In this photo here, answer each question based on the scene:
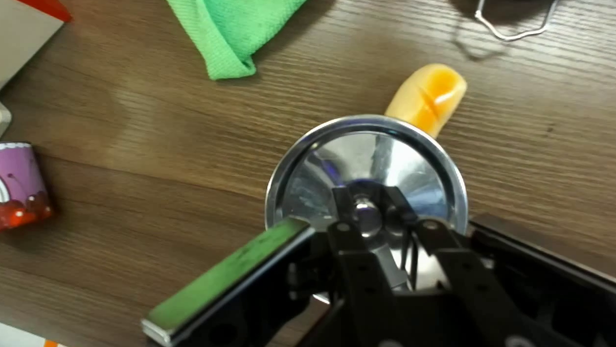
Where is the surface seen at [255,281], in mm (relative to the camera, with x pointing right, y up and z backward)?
(-15, -30, -101)

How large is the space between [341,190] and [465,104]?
109 millimetres

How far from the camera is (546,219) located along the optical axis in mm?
221

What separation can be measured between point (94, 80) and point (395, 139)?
0.224 metres

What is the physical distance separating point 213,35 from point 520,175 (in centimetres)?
20.7

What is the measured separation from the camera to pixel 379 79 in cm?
22.7

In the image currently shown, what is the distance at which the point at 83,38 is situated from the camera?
0.262 m

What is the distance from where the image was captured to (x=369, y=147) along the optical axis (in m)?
0.177

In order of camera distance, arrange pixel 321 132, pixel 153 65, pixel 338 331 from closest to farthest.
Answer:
pixel 338 331
pixel 321 132
pixel 153 65

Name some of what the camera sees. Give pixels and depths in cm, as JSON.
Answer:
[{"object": "lid", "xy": [358, 150], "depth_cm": 17.7}]

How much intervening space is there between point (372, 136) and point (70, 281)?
0.901 ft

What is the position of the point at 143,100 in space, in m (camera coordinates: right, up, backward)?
(-0.119, 0.052, -0.260)

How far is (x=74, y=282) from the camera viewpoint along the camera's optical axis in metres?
0.293

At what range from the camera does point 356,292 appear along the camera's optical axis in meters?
0.085

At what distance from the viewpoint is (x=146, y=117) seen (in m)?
0.261

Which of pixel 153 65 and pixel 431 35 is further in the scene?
pixel 153 65

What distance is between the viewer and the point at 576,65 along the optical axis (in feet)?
0.675

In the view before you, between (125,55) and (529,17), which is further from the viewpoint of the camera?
(125,55)
